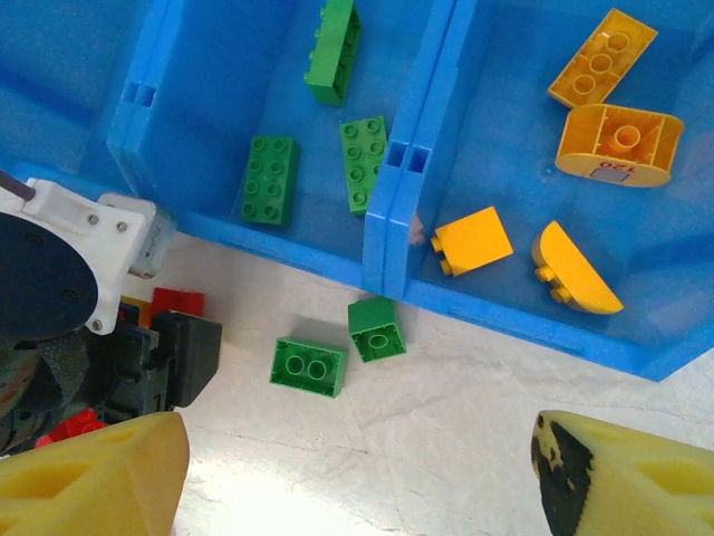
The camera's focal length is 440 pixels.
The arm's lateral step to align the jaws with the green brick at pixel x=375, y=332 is 0.013 meters right.
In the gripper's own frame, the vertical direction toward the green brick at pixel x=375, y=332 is down.
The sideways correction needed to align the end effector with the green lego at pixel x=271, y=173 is 0.061 meters left.
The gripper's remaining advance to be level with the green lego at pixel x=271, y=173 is 0.246 meters.
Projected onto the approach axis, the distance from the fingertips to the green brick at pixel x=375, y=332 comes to 0.175 meters.
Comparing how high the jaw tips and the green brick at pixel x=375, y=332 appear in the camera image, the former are lower.
